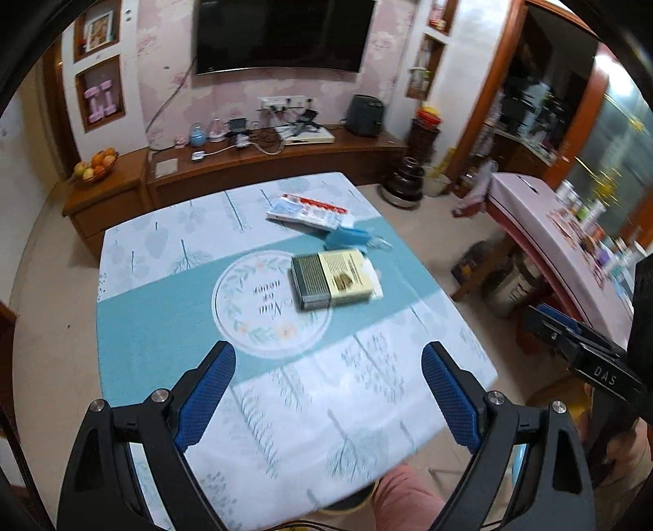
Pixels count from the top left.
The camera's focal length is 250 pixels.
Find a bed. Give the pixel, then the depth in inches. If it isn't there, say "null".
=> null
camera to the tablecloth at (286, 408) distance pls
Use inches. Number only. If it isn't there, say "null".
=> 12.2
